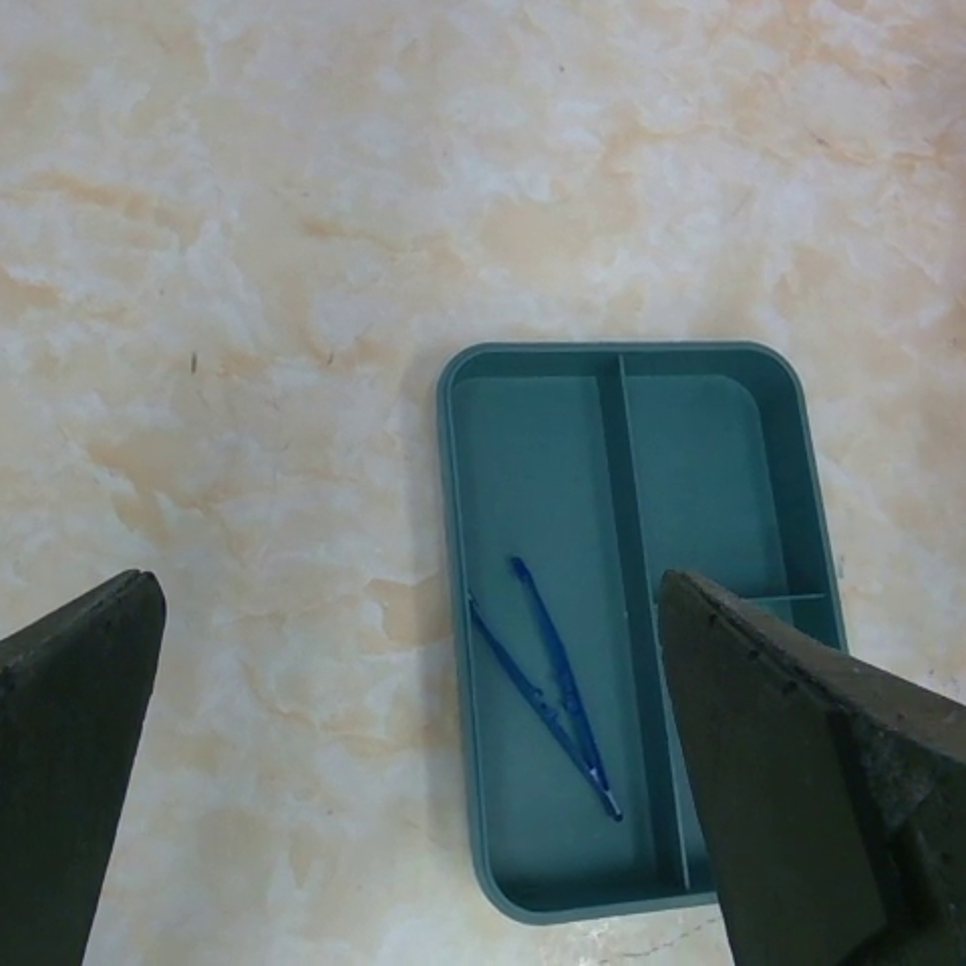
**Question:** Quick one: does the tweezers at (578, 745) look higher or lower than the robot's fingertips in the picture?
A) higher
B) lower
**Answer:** B

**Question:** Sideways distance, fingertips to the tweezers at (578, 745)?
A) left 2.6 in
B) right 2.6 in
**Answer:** B

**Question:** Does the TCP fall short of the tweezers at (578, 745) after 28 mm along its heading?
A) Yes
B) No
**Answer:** A

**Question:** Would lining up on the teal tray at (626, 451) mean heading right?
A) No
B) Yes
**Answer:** B

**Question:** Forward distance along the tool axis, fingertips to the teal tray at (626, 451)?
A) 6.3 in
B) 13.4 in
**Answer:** A

